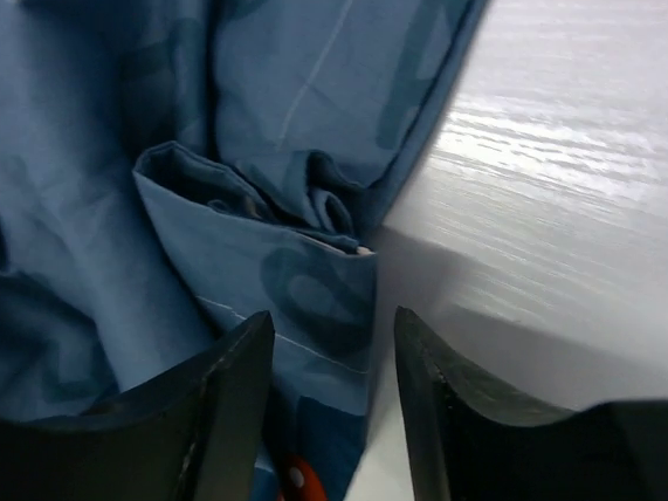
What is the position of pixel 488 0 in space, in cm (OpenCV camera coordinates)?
(4.4, -7.2, 13.2)

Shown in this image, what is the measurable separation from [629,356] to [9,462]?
0.125 meters

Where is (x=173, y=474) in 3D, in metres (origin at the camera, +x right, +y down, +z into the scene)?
(-0.024, 0.033, 0.068)

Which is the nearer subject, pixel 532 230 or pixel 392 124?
pixel 532 230

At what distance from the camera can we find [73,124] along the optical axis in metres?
0.172

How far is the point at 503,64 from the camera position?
0.427 feet

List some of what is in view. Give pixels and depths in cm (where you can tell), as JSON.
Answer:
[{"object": "placemat", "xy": [150, 151]}, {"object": "table", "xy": [582, 210], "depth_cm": 11.8}]

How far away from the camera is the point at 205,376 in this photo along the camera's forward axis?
0.300 ft

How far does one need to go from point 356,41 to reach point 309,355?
0.105 meters

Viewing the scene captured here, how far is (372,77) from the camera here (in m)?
0.151

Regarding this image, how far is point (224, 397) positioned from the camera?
0.093 m

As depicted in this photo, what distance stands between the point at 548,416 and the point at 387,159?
0.349ft

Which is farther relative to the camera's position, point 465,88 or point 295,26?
point 295,26

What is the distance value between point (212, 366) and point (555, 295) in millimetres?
92

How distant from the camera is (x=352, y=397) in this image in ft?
0.523

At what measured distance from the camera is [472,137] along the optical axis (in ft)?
0.452

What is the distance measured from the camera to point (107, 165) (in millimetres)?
177

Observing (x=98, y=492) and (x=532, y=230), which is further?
(x=532, y=230)
